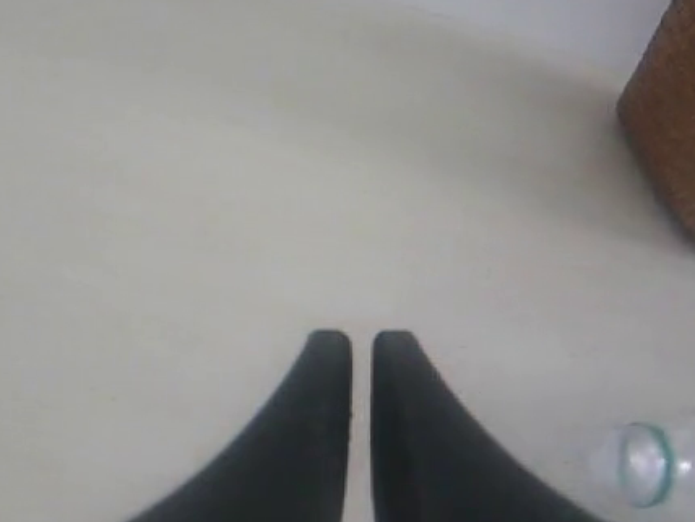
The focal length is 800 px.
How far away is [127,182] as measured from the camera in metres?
0.367

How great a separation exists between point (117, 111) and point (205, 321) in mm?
140

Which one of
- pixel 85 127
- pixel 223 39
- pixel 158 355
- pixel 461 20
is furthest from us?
pixel 461 20

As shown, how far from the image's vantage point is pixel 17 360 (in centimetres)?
28.7

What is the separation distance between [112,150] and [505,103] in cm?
26.8

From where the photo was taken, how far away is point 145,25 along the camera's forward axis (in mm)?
467

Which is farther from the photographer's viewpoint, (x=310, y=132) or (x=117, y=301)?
(x=310, y=132)

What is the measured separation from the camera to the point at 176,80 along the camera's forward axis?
1.433 feet

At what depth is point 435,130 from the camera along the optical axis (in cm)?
47.8

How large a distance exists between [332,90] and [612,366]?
0.742 feet

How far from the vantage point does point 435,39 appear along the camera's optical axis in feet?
1.852

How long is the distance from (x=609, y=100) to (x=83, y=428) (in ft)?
1.451

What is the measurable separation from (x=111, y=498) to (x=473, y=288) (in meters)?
0.191

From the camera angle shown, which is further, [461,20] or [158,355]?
[461,20]

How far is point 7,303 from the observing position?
0.994ft

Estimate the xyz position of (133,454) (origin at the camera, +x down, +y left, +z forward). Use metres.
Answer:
(0.064, 0.071, 0.276)

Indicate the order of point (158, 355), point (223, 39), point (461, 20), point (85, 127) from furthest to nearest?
point (461, 20), point (223, 39), point (85, 127), point (158, 355)

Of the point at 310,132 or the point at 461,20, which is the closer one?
the point at 310,132

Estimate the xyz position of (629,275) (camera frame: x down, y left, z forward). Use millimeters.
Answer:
(8, -152, 429)

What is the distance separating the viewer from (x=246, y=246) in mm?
360

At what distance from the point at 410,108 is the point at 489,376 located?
0.201m

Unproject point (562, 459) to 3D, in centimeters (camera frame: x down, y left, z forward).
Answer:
(7.9, -8.7, 32.7)

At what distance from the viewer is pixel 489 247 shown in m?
0.411
